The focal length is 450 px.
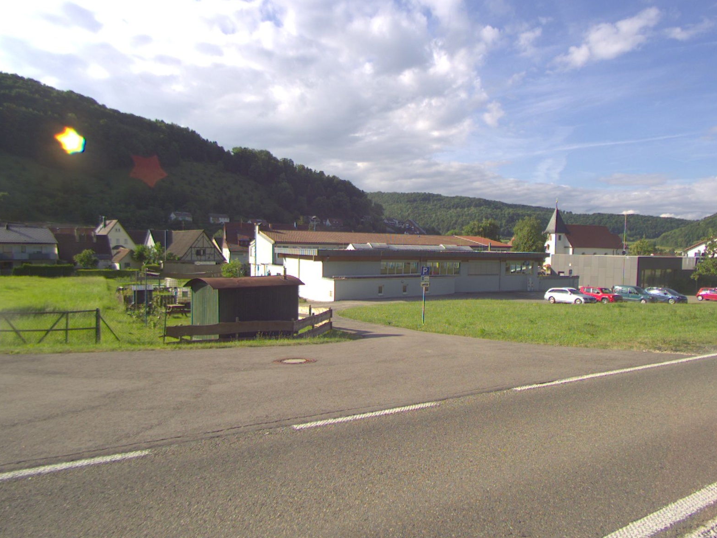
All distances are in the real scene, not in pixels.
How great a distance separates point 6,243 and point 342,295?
66.4m

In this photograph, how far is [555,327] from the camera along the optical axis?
16140 millimetres

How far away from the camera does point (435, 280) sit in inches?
1993

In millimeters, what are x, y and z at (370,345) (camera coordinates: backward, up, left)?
(-10614, -1721, -264)

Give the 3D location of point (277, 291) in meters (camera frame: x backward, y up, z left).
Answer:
(-15.76, -0.74, 2.82)

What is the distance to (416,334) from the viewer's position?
13863 mm

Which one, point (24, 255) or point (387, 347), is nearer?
point (387, 347)

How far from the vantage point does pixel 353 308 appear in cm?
2915

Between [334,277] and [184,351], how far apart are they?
33976 millimetres

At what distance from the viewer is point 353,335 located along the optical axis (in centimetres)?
1365

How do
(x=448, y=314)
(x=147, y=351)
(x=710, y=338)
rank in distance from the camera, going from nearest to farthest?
(x=147, y=351) → (x=710, y=338) → (x=448, y=314)

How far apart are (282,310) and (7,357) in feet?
27.6

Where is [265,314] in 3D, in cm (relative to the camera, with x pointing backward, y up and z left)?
(-1533, -147, 315)

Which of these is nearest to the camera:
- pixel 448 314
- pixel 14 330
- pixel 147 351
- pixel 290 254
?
pixel 147 351

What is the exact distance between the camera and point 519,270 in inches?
2311

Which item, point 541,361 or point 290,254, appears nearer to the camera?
point 541,361

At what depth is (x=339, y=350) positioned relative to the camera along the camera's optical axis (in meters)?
9.75

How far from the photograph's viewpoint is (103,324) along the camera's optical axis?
15277 millimetres

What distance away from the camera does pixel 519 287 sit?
57.2 m

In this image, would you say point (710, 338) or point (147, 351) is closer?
point (147, 351)

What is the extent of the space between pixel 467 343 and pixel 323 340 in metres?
3.60

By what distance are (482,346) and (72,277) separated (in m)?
58.2

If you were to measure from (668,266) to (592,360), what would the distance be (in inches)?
2991
